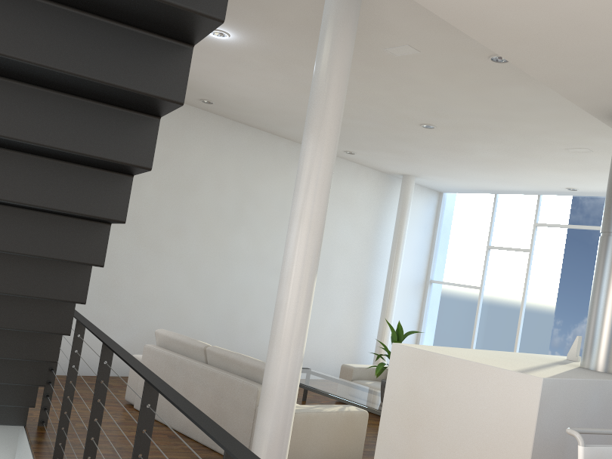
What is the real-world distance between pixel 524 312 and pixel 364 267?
184cm

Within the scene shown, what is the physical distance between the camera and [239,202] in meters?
6.35

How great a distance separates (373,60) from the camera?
13.1 feet

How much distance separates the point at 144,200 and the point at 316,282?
7.25 ft

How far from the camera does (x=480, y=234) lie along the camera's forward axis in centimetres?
800

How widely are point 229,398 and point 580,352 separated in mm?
4533

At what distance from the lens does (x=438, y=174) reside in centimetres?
728

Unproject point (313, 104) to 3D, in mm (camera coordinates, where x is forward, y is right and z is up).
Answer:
(2702, 29, 499)

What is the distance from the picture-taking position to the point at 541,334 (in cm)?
724

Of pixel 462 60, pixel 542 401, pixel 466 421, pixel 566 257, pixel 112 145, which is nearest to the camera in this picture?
pixel 112 145

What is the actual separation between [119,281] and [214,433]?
4.31 m

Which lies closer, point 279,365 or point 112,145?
point 112,145

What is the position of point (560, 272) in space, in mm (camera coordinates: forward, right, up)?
(7214, 2740, -461)

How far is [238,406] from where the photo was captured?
372 centimetres

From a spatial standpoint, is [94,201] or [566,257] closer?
[94,201]

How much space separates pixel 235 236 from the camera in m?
6.34

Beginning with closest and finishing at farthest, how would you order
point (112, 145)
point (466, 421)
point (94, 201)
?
point (112, 145), point (94, 201), point (466, 421)

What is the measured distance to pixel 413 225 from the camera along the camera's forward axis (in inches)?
321

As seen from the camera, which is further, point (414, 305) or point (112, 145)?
point (414, 305)

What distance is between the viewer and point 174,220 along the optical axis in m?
5.87

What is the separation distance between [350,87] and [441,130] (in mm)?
1105

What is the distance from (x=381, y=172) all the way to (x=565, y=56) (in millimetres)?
4764

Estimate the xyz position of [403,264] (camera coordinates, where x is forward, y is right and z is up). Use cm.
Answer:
(806, 117, -42)
